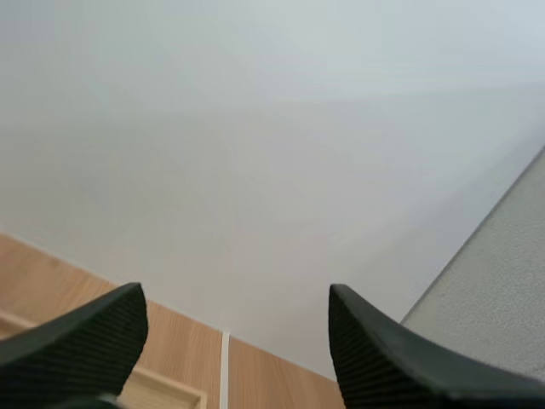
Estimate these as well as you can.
### Which is closer to the camera if you compare pixel (122, 134) and pixel (354, 374)?
pixel (354, 374)

### Check whether pixel (391, 229) lies at a greater depth than pixel (142, 123). Reply YES or NO.
YES

### Estimate the camera's range to pixel (354, 109). Measure in cm.
44.9 cm

### Find out if pixel (303, 238) is farther than 100 cm from the camera
Reply YES or NO.
NO

